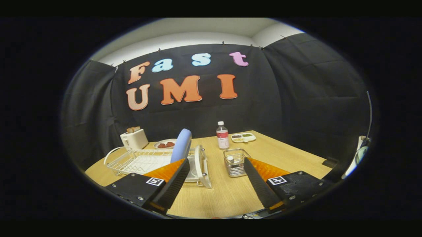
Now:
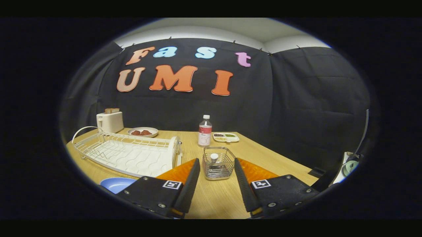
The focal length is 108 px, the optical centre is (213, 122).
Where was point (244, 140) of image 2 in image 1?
[261, 137]
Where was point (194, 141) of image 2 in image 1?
[215, 146]
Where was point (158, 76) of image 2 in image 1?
[165, 90]
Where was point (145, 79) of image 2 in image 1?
[154, 95]
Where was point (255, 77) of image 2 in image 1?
[257, 75]
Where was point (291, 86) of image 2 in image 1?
[293, 76]
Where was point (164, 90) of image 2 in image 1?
[176, 103]
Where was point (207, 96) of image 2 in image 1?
[217, 101]
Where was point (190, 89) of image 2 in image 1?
[200, 98]
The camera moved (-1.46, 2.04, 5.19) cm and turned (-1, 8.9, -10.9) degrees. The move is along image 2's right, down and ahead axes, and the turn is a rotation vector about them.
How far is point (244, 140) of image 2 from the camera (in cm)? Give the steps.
Match in image 1: (261, 137)
Lens distortion: too large to triangulate
Depth ≈ 70.9 cm
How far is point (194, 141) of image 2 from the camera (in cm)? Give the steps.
Match in image 1: (215, 146)
Lens distortion: small
With the camera's turn undone = (215, 146) rotated by (1, -8.9, 10.9) degrees = (194, 143)
Disparity in y = 143 - 141 = 2 px, too small to triangulate
Depth ≈ 60.4 cm
